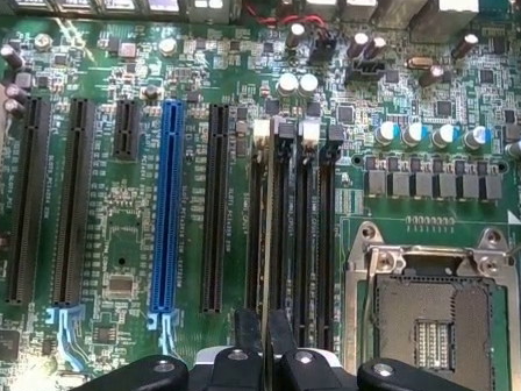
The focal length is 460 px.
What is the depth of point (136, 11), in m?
0.208
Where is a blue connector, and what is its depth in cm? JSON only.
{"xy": [166, 205], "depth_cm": 19.6}
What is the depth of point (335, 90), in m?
0.208
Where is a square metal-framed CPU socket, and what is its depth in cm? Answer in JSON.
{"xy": [434, 320], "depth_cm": 19.2}
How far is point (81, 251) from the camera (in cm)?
19.5
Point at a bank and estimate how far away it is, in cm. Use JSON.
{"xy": [299, 227], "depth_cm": 19.6}
